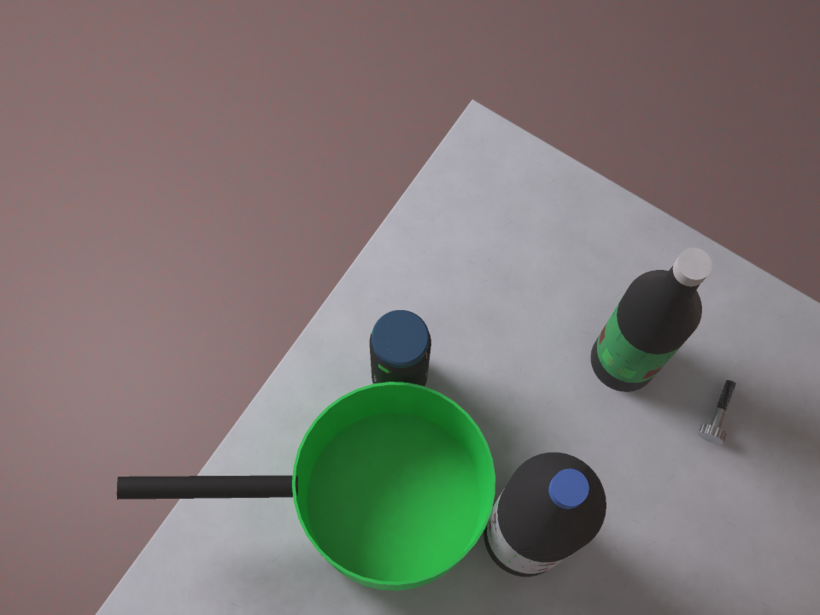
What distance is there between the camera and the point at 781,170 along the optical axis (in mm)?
2128

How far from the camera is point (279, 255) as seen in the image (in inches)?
80.78

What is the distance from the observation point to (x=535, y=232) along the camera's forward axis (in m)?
1.268

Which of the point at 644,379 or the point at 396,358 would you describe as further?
the point at 644,379

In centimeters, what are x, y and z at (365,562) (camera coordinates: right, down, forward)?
(-4.8, 27.0, 113.8)

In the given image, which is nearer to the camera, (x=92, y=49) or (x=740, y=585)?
(x=740, y=585)

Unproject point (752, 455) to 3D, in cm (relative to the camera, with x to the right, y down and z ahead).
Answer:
(37.8, 16.4, 118.6)

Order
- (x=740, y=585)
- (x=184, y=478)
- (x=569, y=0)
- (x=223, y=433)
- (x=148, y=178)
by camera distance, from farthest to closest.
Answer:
(x=569, y=0)
(x=148, y=178)
(x=223, y=433)
(x=740, y=585)
(x=184, y=478)

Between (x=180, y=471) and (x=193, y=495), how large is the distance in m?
0.910

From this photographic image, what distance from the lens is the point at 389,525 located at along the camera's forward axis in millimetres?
1150

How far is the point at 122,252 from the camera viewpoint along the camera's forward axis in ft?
6.722

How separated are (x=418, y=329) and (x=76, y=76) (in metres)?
1.386

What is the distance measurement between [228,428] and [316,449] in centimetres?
83.2

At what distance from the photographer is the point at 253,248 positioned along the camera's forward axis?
2.056 metres

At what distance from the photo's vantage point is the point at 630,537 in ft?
3.788

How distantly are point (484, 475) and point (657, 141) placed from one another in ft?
4.012

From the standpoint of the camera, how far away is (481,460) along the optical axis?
1114 mm

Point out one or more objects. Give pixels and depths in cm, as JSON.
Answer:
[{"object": "bottle", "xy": [651, 323], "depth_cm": 101.7}, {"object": "bolt", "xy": [718, 417], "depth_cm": 117.8}]
